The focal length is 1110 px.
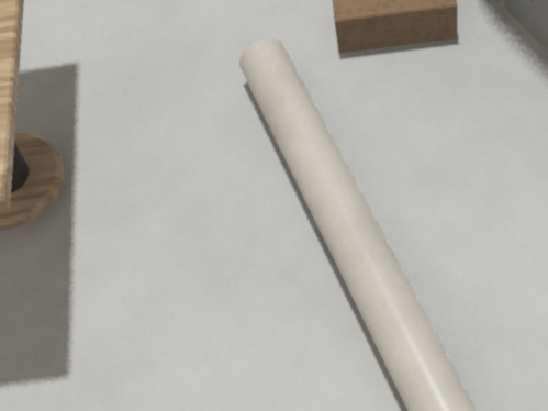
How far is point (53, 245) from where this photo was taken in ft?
1.748

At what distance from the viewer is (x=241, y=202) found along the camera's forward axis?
0.531m

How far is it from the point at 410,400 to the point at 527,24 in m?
0.216

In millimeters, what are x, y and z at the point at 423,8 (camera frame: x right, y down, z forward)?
(74, -98, 547)

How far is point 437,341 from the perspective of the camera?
17.97 inches

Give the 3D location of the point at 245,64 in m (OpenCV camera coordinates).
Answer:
(-0.014, -0.070, 0.551)

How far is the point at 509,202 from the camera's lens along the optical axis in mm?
510

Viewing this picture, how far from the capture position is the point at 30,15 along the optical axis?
0.619 m

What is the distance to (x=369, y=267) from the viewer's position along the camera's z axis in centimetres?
47.3

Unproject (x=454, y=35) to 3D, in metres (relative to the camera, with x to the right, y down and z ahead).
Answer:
(0.092, -0.087, 0.564)

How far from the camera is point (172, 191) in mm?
540

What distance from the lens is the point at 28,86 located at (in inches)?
23.25

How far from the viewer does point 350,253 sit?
0.480 meters

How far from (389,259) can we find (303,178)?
0.197 feet
